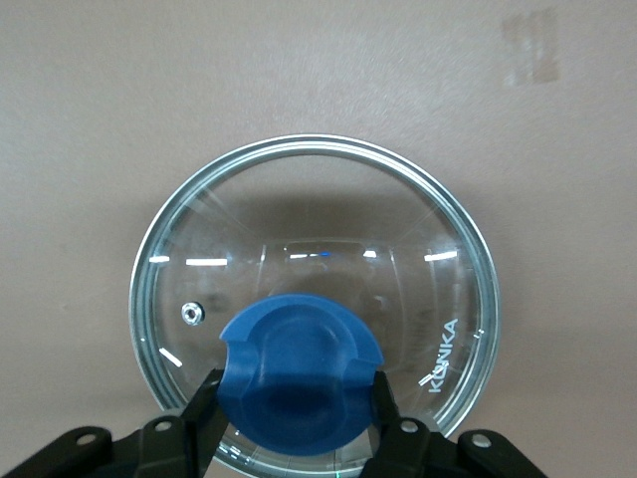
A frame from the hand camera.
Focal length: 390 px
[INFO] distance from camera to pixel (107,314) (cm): 19.6
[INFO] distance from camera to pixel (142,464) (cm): 9.0
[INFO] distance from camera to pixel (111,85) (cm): 17.3
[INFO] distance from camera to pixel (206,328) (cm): 19.2
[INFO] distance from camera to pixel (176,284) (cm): 18.8
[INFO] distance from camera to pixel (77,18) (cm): 16.8
